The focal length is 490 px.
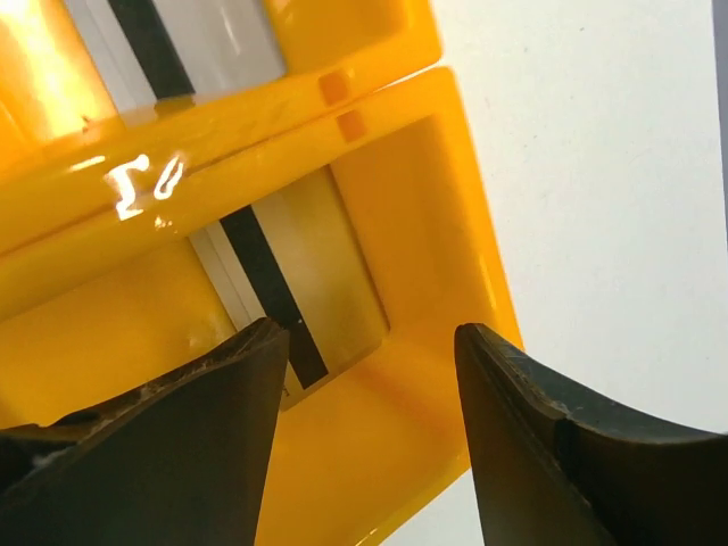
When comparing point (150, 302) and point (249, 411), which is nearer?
point (249, 411)

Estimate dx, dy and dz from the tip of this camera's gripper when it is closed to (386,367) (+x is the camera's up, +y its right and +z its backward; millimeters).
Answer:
(-23, 8, -60)

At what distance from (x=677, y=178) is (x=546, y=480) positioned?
0.33m

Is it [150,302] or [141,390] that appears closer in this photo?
[141,390]

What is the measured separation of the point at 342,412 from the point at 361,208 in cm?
8.0

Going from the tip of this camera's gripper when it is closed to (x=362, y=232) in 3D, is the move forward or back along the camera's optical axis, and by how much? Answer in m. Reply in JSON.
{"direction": "forward", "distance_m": 0.051}

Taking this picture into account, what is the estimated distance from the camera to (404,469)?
0.538ft

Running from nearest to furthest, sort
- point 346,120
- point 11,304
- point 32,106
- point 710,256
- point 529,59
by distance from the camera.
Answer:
1. point 11,304
2. point 346,120
3. point 32,106
4. point 529,59
5. point 710,256

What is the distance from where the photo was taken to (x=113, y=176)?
96mm

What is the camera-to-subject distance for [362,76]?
11.8 centimetres

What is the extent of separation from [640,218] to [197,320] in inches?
11.19

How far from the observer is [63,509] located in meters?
0.05

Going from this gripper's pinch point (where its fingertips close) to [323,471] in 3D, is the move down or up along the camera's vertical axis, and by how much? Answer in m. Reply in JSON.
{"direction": "down", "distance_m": 0.051}

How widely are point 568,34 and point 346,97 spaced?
0.651 feet

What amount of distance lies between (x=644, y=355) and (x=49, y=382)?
0.36 metres

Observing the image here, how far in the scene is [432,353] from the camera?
0.20 meters

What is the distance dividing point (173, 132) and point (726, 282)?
44.9 cm

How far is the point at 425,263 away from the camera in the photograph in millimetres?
168

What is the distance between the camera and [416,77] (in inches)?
4.91

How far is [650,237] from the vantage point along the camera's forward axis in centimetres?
32.7

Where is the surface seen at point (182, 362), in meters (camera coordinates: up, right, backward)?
(-0.033, -0.066, -0.182)

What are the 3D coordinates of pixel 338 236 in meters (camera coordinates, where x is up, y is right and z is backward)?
(0.015, -0.010, -0.201)

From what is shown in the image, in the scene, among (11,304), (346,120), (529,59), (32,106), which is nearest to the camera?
(11,304)

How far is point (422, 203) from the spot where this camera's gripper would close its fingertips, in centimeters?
4.2

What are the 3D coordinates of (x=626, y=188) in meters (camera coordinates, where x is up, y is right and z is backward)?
(0.054, 0.166, -0.304)

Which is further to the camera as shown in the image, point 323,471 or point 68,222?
point 323,471

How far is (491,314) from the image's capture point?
154 mm
